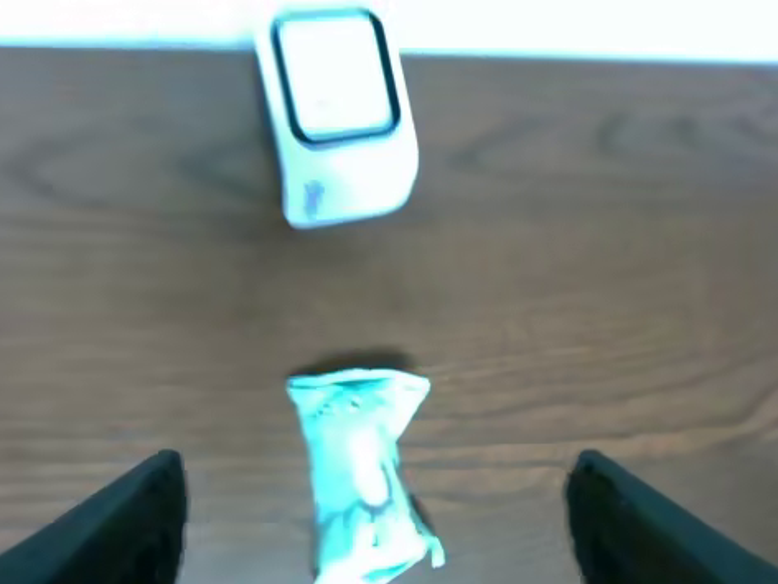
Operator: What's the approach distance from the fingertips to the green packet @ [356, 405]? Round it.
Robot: 18 centimeters
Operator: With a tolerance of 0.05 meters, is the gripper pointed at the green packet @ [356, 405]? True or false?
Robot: false
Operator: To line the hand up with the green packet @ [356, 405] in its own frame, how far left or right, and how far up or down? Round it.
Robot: left by 1 centimeter, down by 12 centimeters
